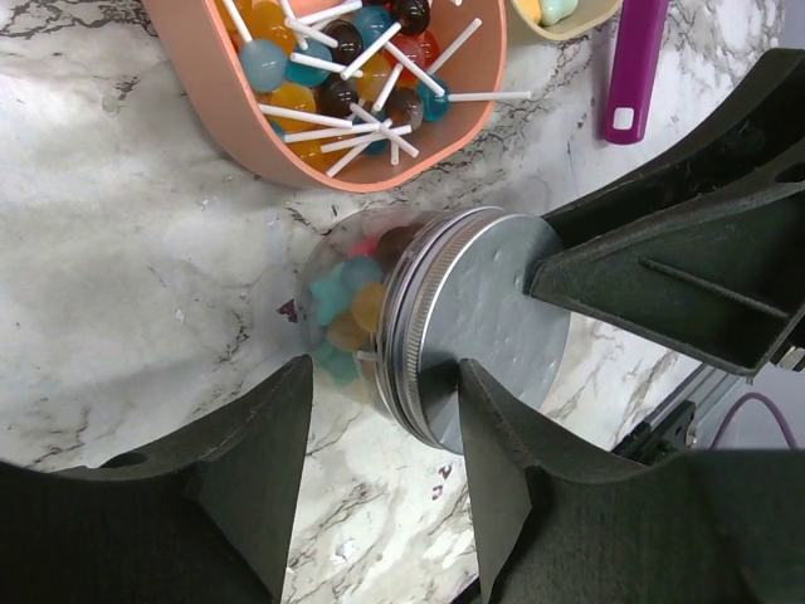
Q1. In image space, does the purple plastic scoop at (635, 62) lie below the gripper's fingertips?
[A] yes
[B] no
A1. B

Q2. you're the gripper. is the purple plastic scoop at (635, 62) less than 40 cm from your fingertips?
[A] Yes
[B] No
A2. A

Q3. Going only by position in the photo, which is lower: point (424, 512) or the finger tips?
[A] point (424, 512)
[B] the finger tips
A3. A

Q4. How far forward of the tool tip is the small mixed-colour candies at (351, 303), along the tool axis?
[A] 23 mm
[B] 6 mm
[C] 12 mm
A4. A

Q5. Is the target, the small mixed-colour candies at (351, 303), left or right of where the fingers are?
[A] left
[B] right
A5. A

